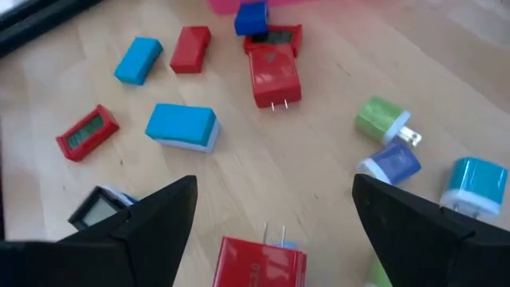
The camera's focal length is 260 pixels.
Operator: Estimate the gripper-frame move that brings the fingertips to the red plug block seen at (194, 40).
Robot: 8.4cm left, 6.3cm up and 23.5cm forward.
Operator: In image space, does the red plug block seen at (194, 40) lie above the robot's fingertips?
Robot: Yes.
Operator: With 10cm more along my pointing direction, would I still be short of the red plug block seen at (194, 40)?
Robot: Yes.
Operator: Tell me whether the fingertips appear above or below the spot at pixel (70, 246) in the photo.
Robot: Above.
